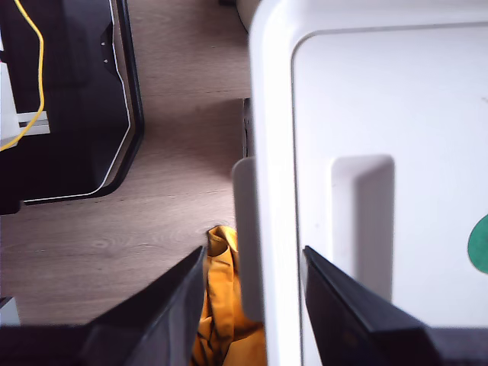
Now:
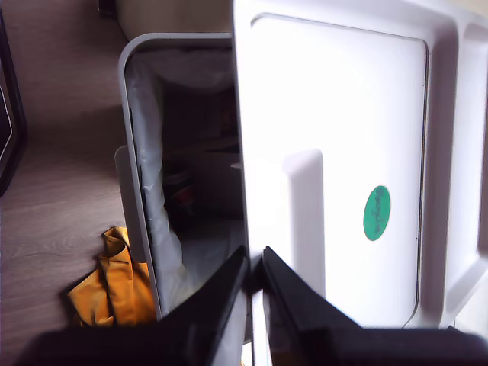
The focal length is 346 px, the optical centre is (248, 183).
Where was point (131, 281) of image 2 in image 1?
[231, 284]
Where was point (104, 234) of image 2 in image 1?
[208, 232]
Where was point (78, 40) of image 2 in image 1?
[196, 31]
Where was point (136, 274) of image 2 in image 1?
[236, 276]
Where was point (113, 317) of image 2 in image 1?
[211, 318]
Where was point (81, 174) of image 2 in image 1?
[191, 170]
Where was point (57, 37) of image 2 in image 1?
[177, 28]
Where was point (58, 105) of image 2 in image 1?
[174, 99]
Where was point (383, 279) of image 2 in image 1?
out of view
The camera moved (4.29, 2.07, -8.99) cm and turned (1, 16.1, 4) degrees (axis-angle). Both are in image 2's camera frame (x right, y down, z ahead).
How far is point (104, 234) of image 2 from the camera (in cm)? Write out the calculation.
Match in image 1: (208, 232)
Lens distortion: small
With the camera's turn undone = (208, 232) rotated by (-1, -16.1, -4) degrees = (107, 249)
Parallax in y = 249 - 234 = 15 px
Pixels from centre = 249 - 183 = 66 px
Depth = (focal length * move down - pixels from centre * move ahead) / parallax = (346 * 2.07 - 66 * (-8.99)) / 15 = (716.22 - (-593.34)) / 15 = 1309.56 / 15 = 87.3 cm
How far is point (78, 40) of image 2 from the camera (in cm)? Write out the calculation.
Match in image 1: (196, 31)
Lens distortion: small
With the camera's turn undone = (196, 31) rotated by (-1, -16.1, -4) degrees = (78, 32)
Parallax in y = 32 - 40 = -8 px, too small to triangulate
Depth ≈ 78.7 cm
